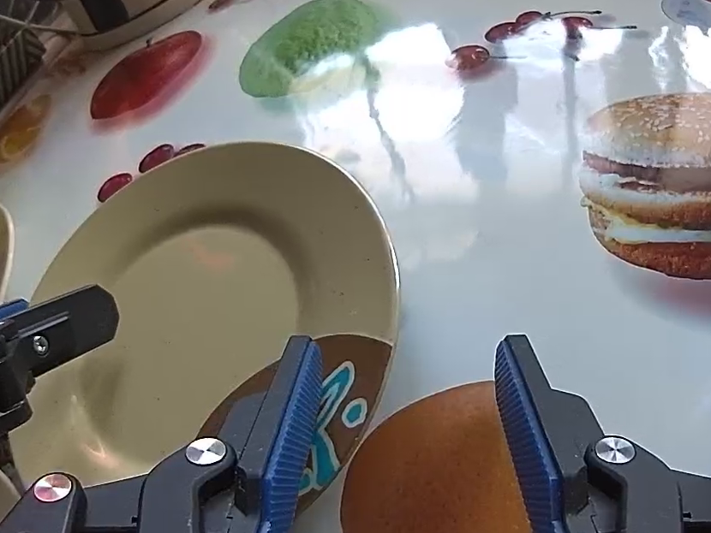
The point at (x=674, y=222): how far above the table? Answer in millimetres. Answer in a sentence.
Its height is 0 mm.
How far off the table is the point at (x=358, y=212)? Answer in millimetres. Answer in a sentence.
It's 18 mm up.
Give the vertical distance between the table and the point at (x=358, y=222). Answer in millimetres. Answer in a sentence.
It's 17 mm up.
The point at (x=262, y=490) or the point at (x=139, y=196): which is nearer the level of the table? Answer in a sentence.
It's the point at (x=139, y=196).
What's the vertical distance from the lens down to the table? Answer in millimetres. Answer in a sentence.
It's 132 mm up.
